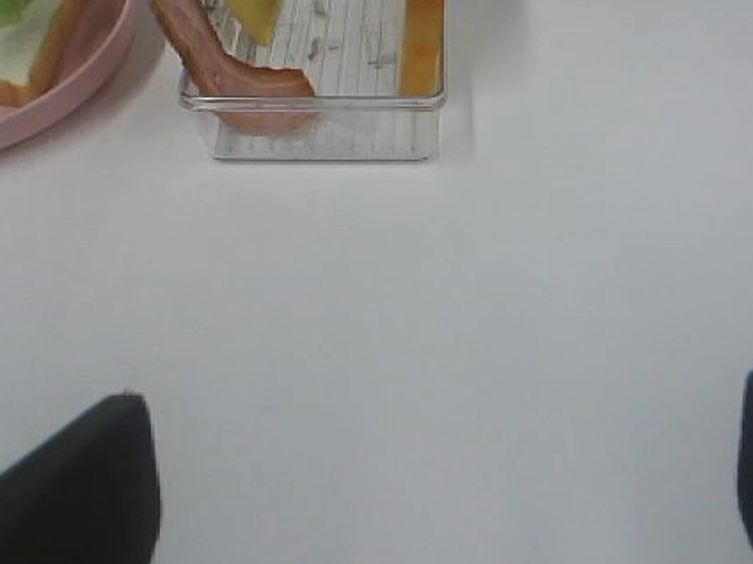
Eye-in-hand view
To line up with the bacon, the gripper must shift left.
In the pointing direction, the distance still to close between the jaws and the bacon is 34.9 cm.
